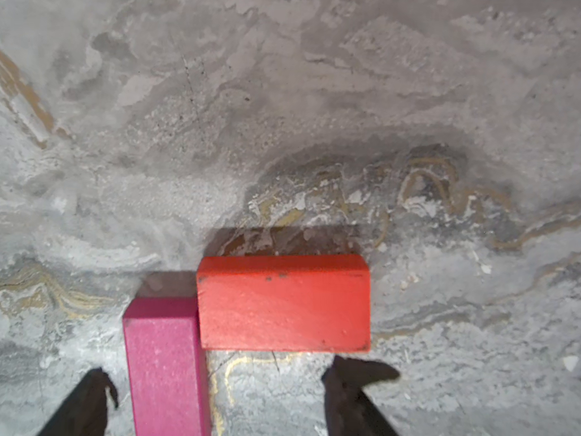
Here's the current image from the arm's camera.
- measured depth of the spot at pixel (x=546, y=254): 6 in
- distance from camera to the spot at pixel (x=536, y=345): 7 in
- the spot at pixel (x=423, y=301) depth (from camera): 6 in
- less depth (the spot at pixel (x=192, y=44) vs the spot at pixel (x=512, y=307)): the spot at pixel (x=192, y=44)
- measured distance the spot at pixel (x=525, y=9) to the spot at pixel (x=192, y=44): 4 in
